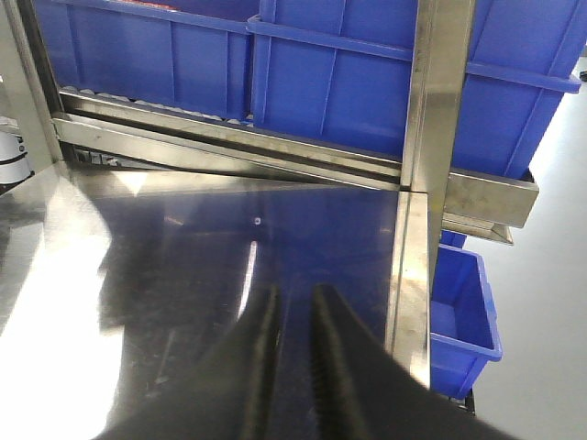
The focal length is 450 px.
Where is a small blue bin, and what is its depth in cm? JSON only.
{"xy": [463, 316], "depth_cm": 125.9}
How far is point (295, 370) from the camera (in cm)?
38.4
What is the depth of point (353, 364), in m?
0.079
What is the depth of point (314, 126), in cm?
74.0
